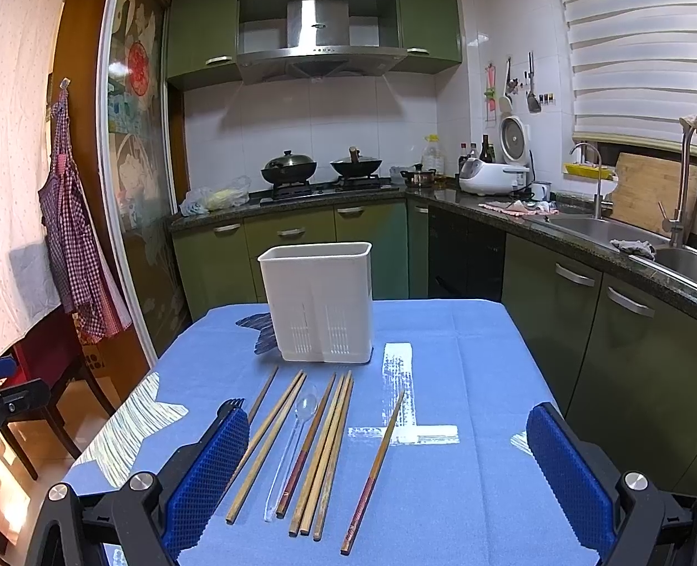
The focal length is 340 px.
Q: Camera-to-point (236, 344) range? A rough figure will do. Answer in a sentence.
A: That's 0.56 m.
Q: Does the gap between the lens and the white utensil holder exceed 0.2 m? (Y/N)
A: Y.
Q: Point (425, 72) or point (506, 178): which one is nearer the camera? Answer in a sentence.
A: Point (506, 178) sits closer.
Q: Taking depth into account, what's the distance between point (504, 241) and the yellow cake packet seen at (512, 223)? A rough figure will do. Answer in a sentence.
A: I can't tell, because I don't see any yellow cake packet.
